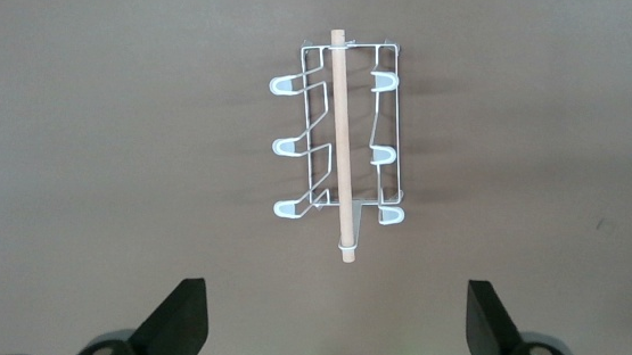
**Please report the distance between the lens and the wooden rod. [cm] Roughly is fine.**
44cm

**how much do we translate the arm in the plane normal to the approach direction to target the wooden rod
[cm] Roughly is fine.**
2cm left, 14cm up

